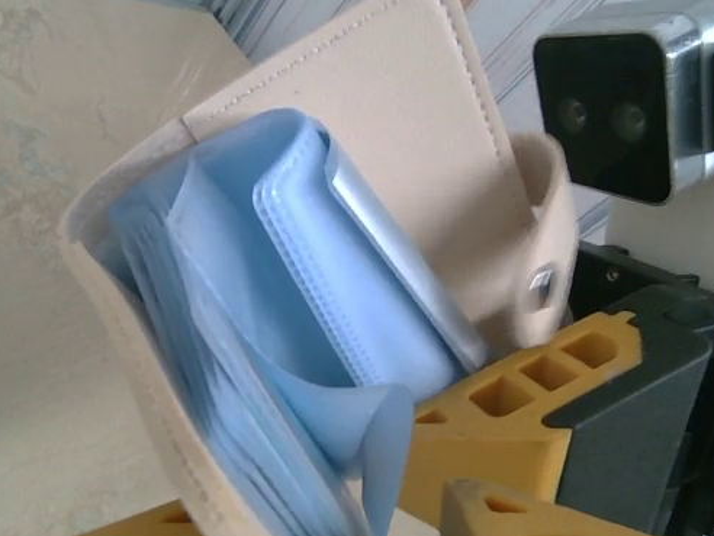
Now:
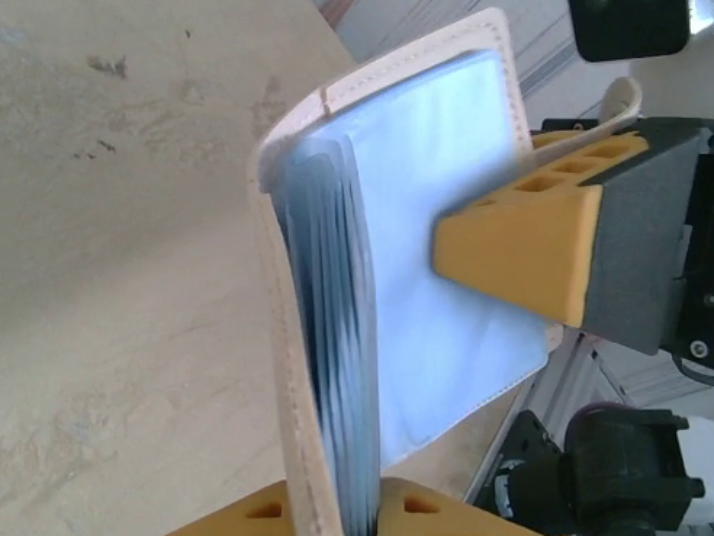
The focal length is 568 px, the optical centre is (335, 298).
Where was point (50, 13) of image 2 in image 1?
[87, 153]
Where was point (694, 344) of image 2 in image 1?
moved
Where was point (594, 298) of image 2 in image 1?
moved
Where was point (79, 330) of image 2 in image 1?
[96, 429]
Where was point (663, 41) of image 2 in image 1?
moved
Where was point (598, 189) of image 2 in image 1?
moved
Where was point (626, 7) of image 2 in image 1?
moved
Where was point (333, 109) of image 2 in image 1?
moved
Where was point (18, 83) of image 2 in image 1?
[56, 210]
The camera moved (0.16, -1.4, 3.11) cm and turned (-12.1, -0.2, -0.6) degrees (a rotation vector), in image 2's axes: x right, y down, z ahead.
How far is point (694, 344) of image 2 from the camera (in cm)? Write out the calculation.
Match in image 1: it moved, so can't triangulate
Estimated depth ≈ 16.5 cm
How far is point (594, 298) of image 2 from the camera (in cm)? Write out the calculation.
Match in image 1: it moved, so can't triangulate
Estimated depth ≈ 14.0 cm
